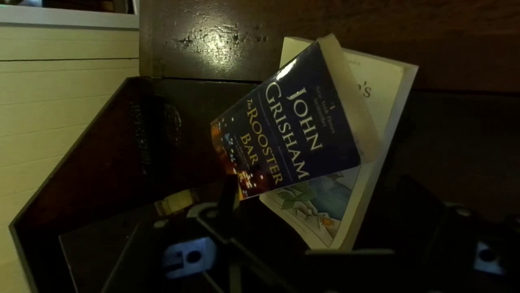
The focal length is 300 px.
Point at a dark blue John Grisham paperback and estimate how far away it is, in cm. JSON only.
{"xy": [282, 138], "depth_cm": 28.6}
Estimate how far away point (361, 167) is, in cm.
26.5
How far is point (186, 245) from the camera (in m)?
0.111
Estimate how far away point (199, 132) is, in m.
0.492
